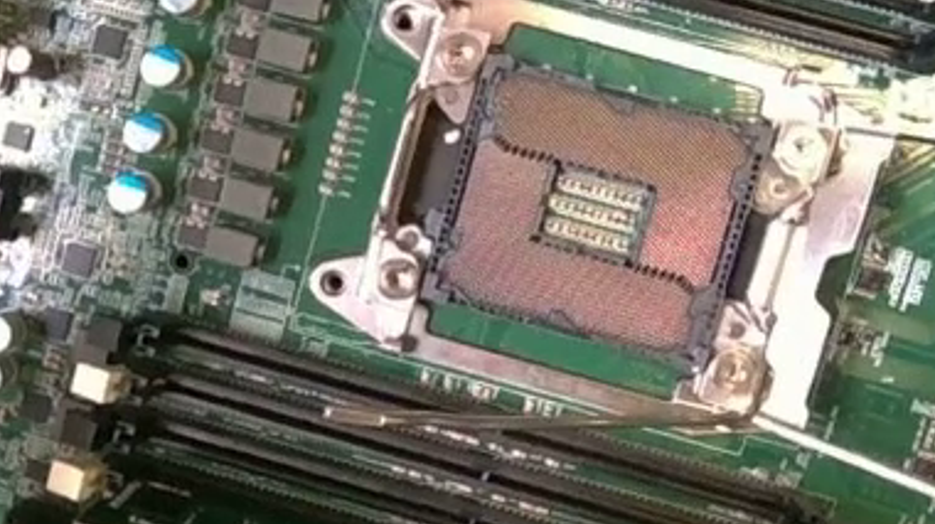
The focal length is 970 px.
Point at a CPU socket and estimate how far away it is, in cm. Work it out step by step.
Position in the image: (653, 227)
Endpoints: (395, 156), (819, 274)
Apparent size = √((819 - 395)² + (274 - 156)²) = 440 px
Physical size ≈ 8.5 cm
Depth = focal length · physical size / apparent size = 970 · 8.5 / 440 = 18.7 cm
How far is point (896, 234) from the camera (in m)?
0.194
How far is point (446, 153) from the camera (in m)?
0.199
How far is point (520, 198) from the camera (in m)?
0.197
